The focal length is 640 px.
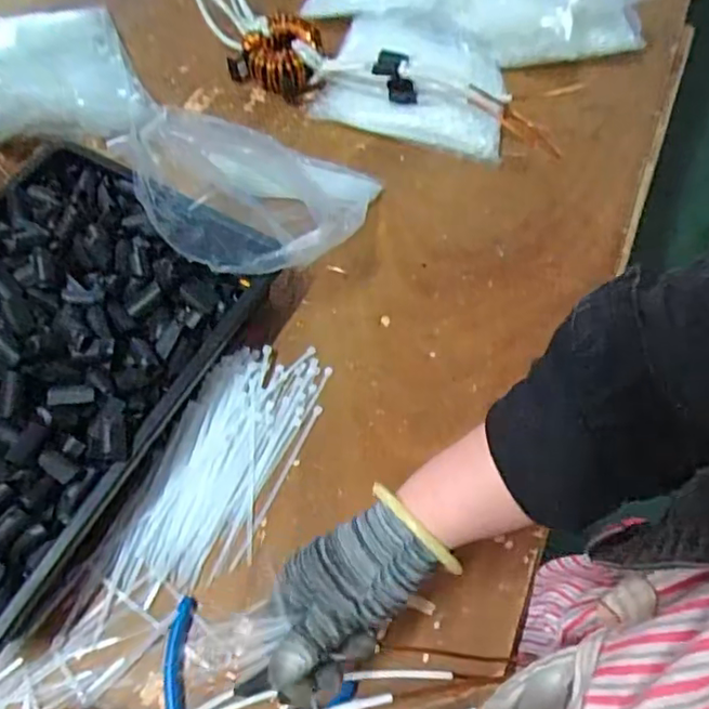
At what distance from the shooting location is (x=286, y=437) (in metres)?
0.529

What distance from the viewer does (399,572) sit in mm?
360

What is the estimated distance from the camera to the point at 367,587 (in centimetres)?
35.8

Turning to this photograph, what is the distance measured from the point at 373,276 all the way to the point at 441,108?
20.4cm

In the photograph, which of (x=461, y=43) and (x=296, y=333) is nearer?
(x=296, y=333)

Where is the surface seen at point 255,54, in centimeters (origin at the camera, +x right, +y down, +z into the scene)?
(-10.4, -31.6, 67.9)

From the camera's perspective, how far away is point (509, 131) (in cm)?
67.4

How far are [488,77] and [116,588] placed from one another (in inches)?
24.59

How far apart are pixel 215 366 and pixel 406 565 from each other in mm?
249

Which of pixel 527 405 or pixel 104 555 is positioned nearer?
pixel 527 405

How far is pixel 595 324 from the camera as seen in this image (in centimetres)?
34.2

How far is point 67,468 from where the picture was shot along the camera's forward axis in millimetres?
436

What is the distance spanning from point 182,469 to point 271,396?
0.092 metres

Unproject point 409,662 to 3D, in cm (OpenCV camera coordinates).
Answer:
(4.0, 22.1, 46.2)

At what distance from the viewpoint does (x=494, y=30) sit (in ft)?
2.324

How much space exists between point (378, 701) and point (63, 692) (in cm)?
21.1

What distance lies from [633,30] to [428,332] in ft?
1.580

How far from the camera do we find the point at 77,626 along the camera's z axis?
1.490 ft

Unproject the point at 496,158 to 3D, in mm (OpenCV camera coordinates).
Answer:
(151, -208, 683)

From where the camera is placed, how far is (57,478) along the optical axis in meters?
0.434

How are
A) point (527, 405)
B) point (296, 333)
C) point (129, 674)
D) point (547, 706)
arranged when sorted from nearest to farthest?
point (527, 405) < point (547, 706) < point (129, 674) < point (296, 333)

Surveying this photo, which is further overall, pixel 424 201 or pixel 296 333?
pixel 424 201

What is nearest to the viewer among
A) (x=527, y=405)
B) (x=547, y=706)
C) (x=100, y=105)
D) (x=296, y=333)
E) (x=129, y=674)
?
(x=527, y=405)
